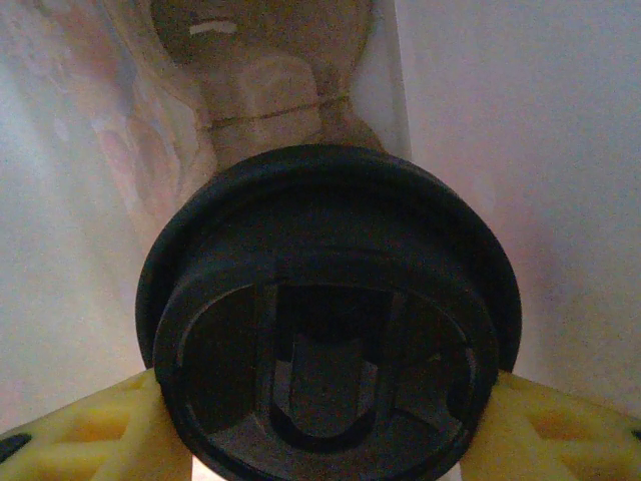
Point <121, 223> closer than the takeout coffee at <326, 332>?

No.

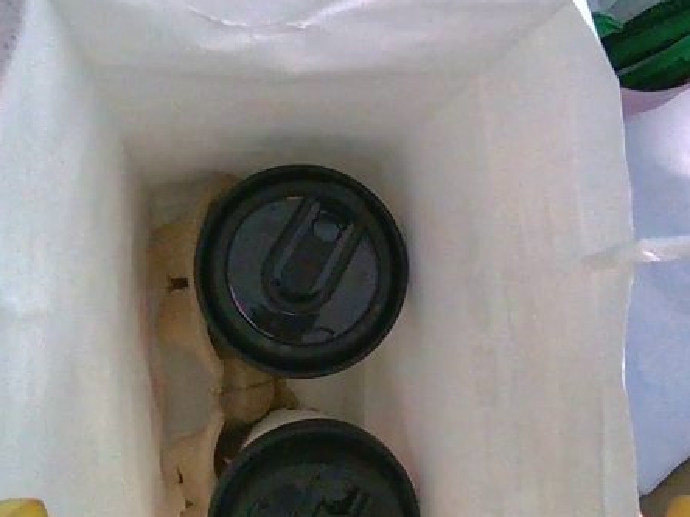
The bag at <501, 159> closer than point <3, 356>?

No.

